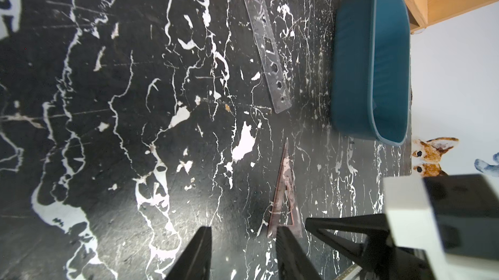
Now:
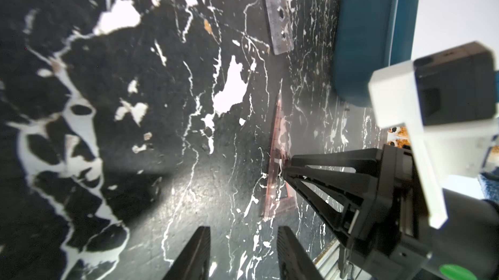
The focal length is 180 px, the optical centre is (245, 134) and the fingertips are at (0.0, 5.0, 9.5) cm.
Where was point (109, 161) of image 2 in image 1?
[172, 196]
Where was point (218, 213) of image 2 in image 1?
[237, 231]
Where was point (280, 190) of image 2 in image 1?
[287, 216]
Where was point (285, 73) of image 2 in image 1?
[286, 124]
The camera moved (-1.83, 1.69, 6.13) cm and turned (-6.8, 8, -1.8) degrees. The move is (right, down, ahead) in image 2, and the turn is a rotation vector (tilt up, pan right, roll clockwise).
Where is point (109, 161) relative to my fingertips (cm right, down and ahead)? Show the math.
Same point in image 1: (172, 196)
Lens distortion: small
Corrected for the turn = (172, 196) rotated by (6.8, -8, 1.8) degrees = (142, 174)
Disparity in x = 142 - 109 = 33 px
Pixels from centre = 142 - 245 = -103 px
Depth = (focal length * move right - pixels from centre * move ahead) / disparity = (180 * (-1.83) - (-103) * 6.13) / 33 = (-329.4 - (-631.39)) / 33 = 301.99 / 33 = 9.2 cm
Right of the camera = (x - centre x) * depth / focal length = (109 - 245) * 9.2 / 180 = -7.0 cm
Down from the camera = (y - centre y) * depth / focal length = (161 - 134) * 9.2 / 180 = 1.4 cm
Offset = (right, down, depth) - fingertips = (-7.0, 1.4, 9.2) - (0.0, 5.0, 9.5) = (-7.0, -3.6, -0.3) cm
Between the fingers? no
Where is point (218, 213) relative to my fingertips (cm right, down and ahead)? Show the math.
Same point in image 1: (237, 231)
Lens distortion: small
Corrected for the turn = (237, 231) rotated by (6.8, -8, 1.8) degrees = (210, 206)
Disparity in x = 210 - 218 = -8 px, too small to triangulate
Estimated depth ~ 13.7 cm
Right of the camera ~ -2.0 cm
Down from the camera ~ 5.6 cm
Offset = (right, down, depth) - fingertips = (-2.0, 5.6, 13.7) - (0.0, 5.0, 9.5) = (-2.0, 0.6, 4.2) cm
Between the fingers? no
